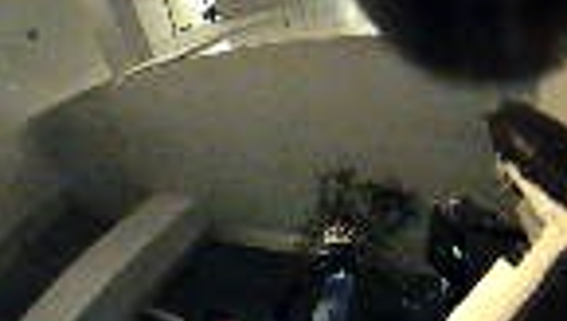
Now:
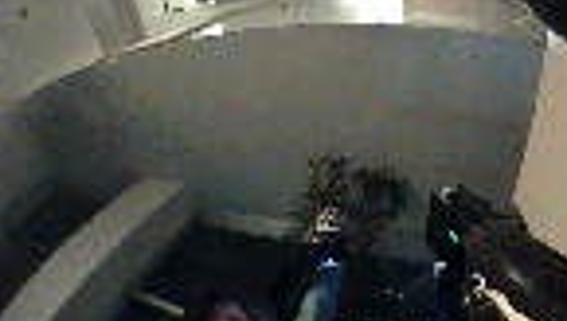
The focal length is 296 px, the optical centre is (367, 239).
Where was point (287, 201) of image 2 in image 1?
[296, 216]
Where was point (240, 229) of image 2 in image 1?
[250, 244]
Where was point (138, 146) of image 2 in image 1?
[150, 163]
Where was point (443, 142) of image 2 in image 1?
[451, 154]
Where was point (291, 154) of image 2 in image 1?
[299, 170]
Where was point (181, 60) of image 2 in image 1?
[189, 78]
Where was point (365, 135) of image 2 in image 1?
[372, 148]
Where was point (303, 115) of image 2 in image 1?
[309, 130]
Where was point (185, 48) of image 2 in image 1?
[193, 66]
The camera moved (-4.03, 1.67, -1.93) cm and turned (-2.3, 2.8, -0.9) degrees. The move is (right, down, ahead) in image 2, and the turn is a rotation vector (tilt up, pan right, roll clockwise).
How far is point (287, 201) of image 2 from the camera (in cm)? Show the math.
In image 1: (296, 216)
Lens distortion: small
With the camera's turn undone = (296, 216) rotated by (2.3, -2.8, 0.9) degrees = (281, 202)
Parallax in x = 281 - 287 = -6 px, too small to triangulate
Depth by eye ~ 259.7 cm
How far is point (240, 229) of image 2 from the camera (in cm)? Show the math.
In image 1: (250, 244)
Lens distortion: too large to triangulate
Depth by eye ~ 289.4 cm
